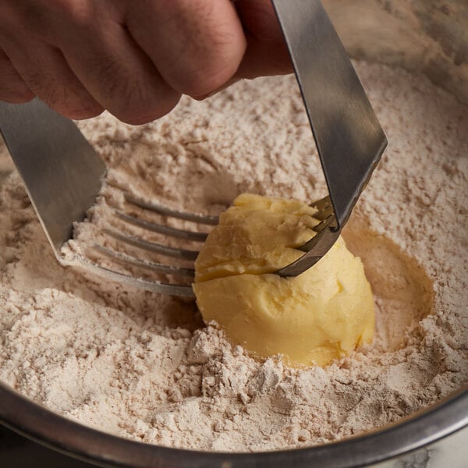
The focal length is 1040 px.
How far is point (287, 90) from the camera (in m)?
0.39
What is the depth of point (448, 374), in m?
0.30
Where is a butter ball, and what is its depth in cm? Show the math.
Location: (276, 299)
Edge pixels: (212, 231), (359, 345)
Size in pixels = √((359 − 212)² + (345 − 231)²) = 186 px
Actual size ≈ 5.8 cm
Depth = focal length × actual size ÷ size in pixels = 1040 × 5.8 ÷ 186 = 32.4 cm
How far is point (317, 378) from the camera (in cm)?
30.9
